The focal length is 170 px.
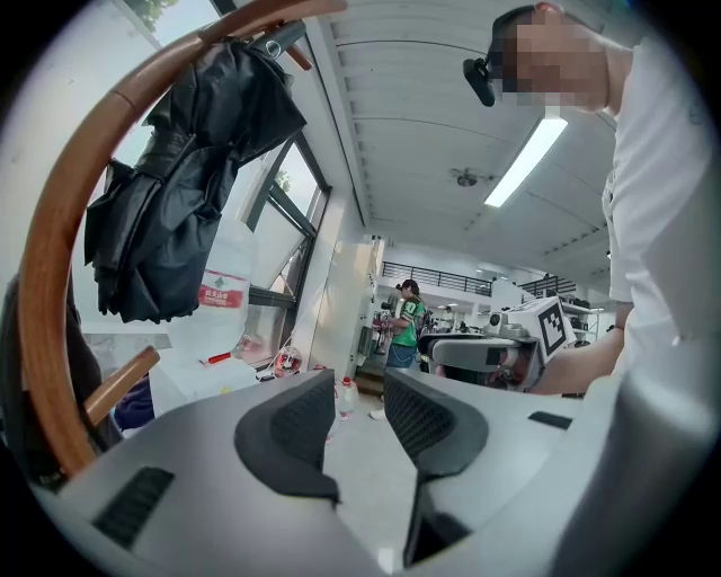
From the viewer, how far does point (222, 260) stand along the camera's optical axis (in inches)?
15.93

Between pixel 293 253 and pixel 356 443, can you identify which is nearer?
pixel 356 443

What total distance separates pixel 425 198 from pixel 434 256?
2613mm

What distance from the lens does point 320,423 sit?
3.61 inches

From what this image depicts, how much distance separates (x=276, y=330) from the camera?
5.740 ft

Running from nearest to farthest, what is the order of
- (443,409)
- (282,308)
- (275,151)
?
(443,409), (275,151), (282,308)

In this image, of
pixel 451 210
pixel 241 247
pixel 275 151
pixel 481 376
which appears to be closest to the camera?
pixel 481 376

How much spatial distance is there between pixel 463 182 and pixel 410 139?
0.667 metres

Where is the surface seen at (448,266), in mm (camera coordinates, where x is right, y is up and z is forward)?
(2437, 602, 4399)

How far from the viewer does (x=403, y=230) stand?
3053 millimetres

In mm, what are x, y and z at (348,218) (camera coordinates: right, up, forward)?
(-156, 906, 2104)

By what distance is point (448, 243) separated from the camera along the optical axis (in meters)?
3.142

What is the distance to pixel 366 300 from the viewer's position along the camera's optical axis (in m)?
2.002

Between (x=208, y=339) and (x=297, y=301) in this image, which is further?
(x=297, y=301)

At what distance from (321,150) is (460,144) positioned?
1.353 metres

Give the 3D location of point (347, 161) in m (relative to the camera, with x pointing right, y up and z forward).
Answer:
(-0.144, 1.379, 1.606)

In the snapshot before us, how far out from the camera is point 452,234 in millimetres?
2860

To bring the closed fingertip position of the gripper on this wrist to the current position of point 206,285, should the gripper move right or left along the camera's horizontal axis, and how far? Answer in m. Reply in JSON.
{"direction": "left", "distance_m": 0.428}

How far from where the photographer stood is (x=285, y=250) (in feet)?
5.416

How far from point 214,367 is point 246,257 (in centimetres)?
36.5

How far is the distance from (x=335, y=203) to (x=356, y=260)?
0.792m

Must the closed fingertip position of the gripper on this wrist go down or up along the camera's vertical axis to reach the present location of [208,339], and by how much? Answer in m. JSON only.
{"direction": "down", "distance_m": 0.098}

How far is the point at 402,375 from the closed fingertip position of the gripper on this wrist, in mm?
22

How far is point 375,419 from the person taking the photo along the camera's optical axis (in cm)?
151.1

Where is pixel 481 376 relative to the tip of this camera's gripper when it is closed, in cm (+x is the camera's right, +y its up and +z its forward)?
(14.4, -5.8, 6.4)

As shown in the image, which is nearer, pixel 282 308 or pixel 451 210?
pixel 282 308

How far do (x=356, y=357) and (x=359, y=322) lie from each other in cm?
60.5
